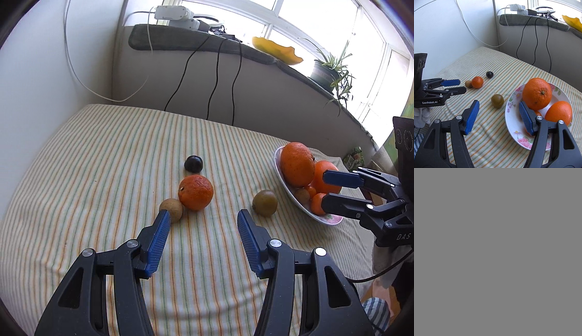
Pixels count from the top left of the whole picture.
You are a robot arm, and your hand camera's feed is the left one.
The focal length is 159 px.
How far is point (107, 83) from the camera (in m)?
0.35
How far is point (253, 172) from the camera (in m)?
0.24
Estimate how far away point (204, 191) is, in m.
0.15
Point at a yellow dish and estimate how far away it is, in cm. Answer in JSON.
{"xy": [277, 50], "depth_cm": 33.9}
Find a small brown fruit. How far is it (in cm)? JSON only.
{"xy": [171, 206], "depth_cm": 14.5}
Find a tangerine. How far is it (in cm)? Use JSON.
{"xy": [195, 192], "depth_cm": 15.3}
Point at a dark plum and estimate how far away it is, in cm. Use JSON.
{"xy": [193, 163], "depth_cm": 20.1}
